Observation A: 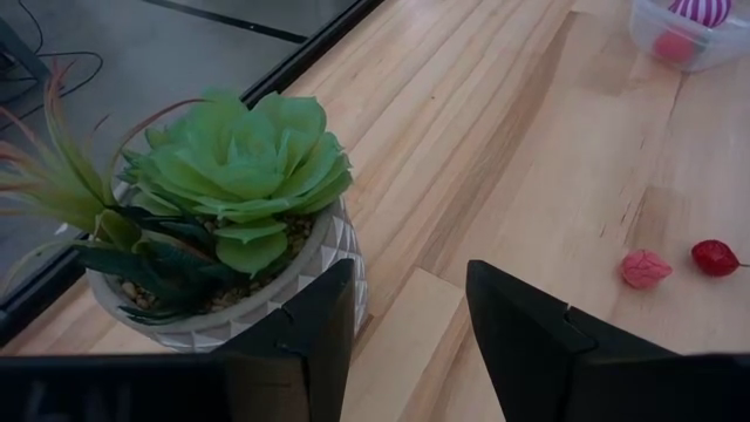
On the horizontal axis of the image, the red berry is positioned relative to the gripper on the right.
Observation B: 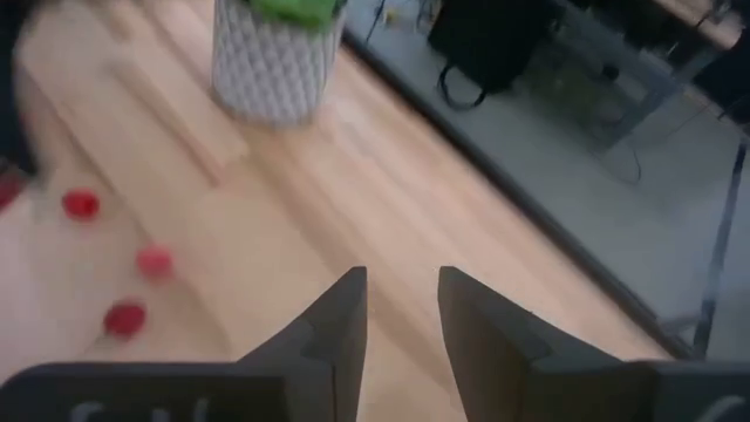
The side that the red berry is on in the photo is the left.
